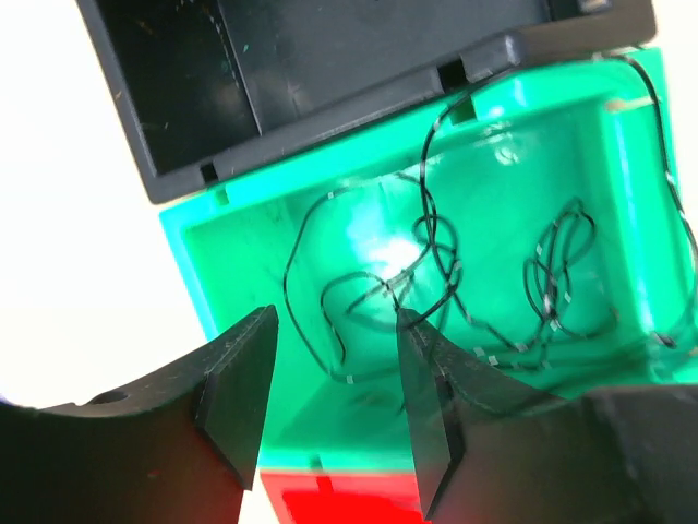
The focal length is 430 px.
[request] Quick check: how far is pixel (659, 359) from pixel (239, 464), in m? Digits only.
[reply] 0.141
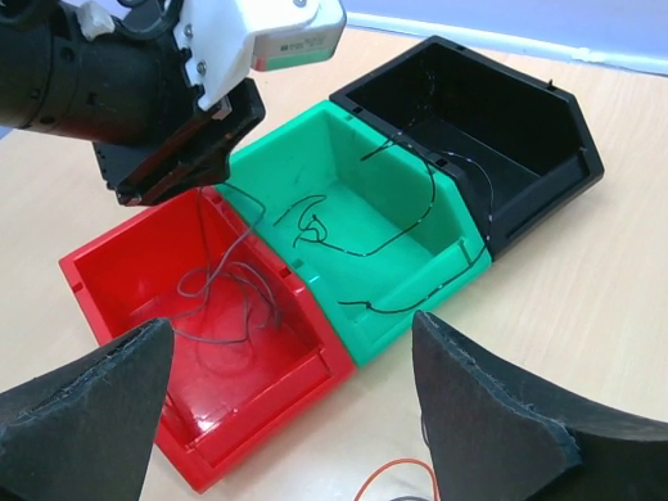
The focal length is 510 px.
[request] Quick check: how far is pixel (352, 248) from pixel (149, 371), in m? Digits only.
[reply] 0.293
